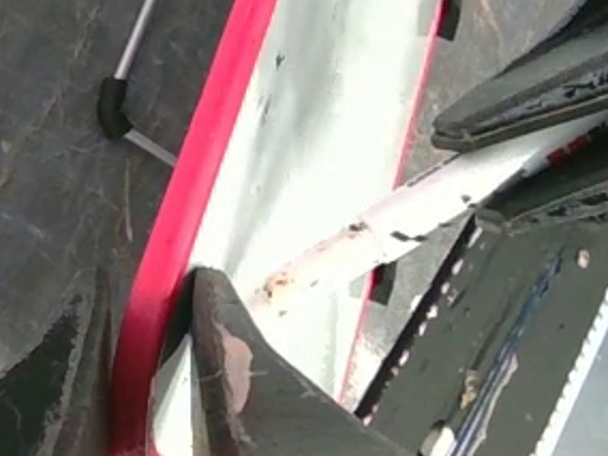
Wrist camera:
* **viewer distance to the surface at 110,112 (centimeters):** 37.8
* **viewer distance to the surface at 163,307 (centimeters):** 13.0
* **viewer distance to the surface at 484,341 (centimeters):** 53.8
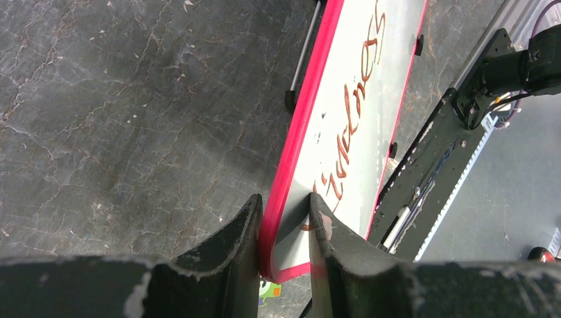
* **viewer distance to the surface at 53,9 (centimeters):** 25.4
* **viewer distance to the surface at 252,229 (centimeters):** 10.5
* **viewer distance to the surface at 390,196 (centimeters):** 42.8
